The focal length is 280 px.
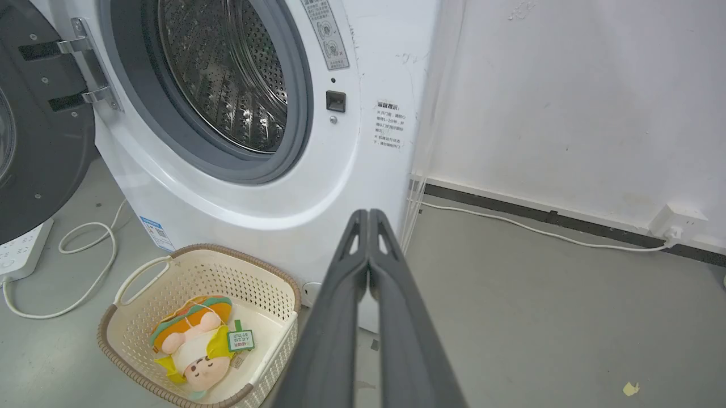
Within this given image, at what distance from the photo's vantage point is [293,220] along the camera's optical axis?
1.525 ft

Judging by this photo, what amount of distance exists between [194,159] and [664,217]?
1223 millimetres

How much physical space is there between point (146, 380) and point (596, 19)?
1.045m

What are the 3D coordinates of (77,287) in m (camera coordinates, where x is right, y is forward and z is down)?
(-0.730, 0.683, 0.165)

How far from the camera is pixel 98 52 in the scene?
42.0cm

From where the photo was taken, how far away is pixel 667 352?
608 millimetres

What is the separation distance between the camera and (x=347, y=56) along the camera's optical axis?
29.2cm

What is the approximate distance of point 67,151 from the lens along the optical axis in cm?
44.7

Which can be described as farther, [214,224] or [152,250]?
[152,250]

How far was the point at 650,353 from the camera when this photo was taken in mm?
605

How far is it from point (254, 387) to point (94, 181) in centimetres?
110.6

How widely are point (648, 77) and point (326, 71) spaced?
2.418 feet

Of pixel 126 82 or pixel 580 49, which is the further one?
pixel 580 49

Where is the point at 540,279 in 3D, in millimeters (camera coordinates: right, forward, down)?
(469, 735, 151)

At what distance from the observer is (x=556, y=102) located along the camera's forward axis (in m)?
0.675

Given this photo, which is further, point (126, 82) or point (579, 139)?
point (579, 139)

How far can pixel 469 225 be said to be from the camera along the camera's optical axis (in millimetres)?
881

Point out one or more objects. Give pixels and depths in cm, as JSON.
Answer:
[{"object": "plush laundry", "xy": [192, 339], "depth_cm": 50.9}, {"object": "basket", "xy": [243, 277], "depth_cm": 59.8}]
